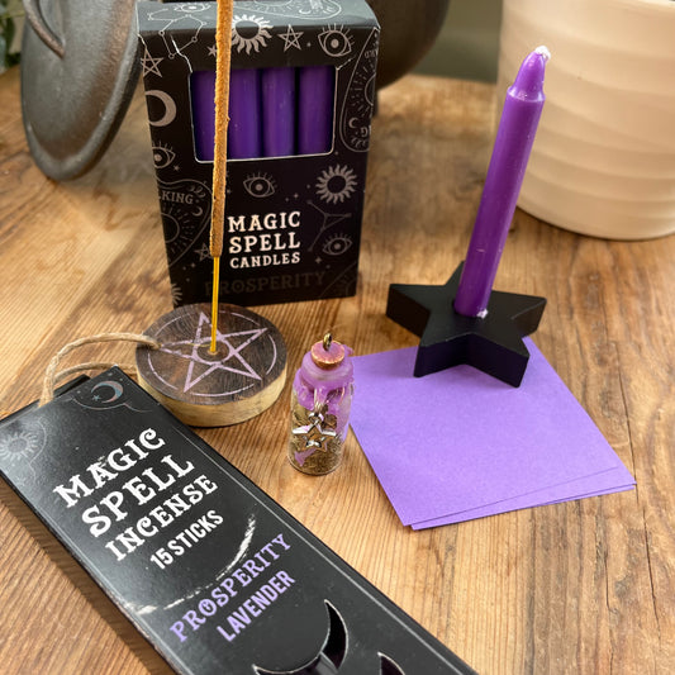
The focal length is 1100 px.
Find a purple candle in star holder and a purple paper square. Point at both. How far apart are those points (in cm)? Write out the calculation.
Purple candle in star holder: at (470, 285), depth ≈ 37.2 cm
Purple paper square: at (476, 438), depth ≈ 35.0 cm
Difference in the image plane ≈ 5.0 cm
Depth difference = 37.2 - 35.0 = 2.2 cm
Total distance = √(difference in the image plane² + depth difference²) = √(5.0² + 2.2²) = 5.5 cm
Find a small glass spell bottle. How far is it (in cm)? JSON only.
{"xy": [321, 408], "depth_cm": 32.3}
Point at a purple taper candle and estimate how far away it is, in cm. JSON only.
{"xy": [503, 184], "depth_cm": 34.7}
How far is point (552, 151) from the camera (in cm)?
41.7
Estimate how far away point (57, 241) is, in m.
0.412
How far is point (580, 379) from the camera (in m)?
0.376
